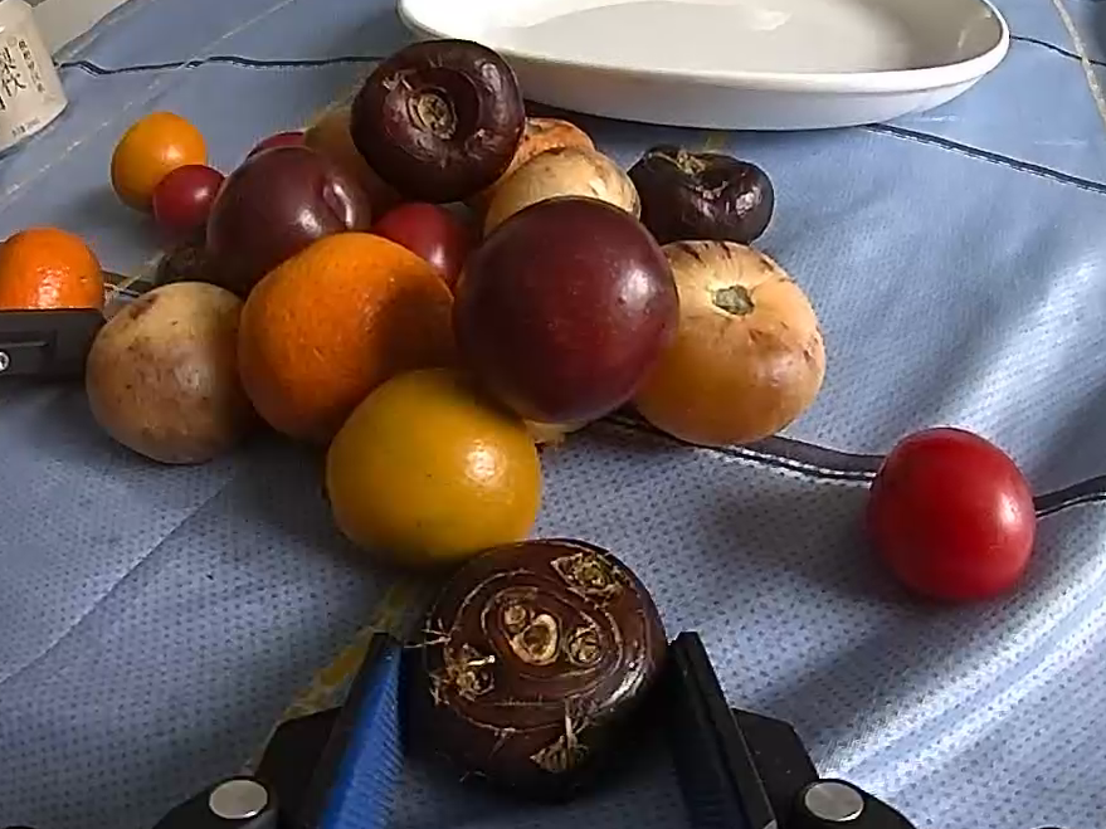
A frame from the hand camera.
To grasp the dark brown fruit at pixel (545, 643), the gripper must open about 1.3 in.
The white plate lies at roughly 12.4 in from the camera.
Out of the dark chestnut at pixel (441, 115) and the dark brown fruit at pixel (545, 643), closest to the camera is the dark brown fruit.
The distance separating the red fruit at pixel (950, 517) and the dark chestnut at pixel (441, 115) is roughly 5.6 in.
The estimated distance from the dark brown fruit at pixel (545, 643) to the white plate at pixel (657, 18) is 12.3 in.
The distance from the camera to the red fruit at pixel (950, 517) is 4.7 in.
